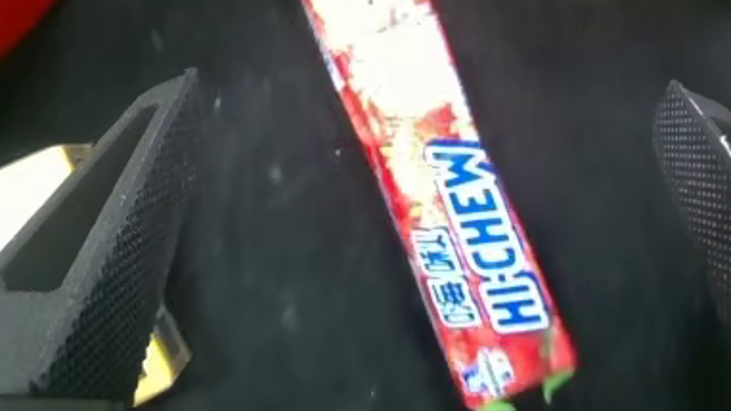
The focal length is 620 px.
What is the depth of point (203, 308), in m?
0.15
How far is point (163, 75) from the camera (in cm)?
15.6
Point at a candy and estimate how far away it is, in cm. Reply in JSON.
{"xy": [416, 153], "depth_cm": 14.3}
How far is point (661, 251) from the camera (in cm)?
16.6
